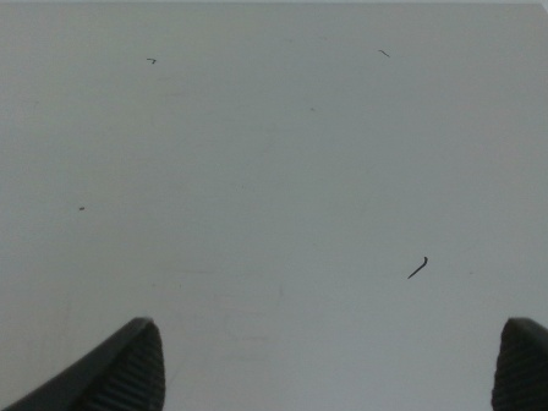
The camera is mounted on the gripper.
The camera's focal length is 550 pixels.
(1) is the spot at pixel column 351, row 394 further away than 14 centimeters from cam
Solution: yes
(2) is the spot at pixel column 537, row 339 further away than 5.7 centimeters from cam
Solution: yes
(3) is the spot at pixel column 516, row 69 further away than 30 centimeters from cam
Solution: yes
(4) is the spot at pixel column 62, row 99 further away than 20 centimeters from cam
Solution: yes
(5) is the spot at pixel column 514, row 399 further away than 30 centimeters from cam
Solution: no
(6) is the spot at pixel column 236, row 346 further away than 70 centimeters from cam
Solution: no
